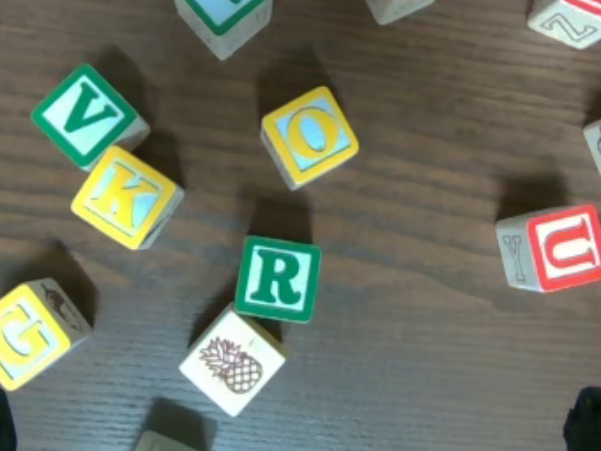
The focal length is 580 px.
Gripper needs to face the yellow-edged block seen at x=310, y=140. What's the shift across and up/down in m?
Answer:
0.010 metres to the right, then 0.001 metres up
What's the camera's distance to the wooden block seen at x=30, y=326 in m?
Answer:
around 0.214 metres
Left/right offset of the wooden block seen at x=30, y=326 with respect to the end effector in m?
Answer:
0.095 metres to the left
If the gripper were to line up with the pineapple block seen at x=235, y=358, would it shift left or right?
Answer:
left
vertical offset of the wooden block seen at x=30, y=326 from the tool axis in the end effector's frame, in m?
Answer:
0.059 metres down
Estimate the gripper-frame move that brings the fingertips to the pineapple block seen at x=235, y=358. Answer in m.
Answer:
0.018 metres to the left, then 0.072 metres down, then 0.102 metres forward
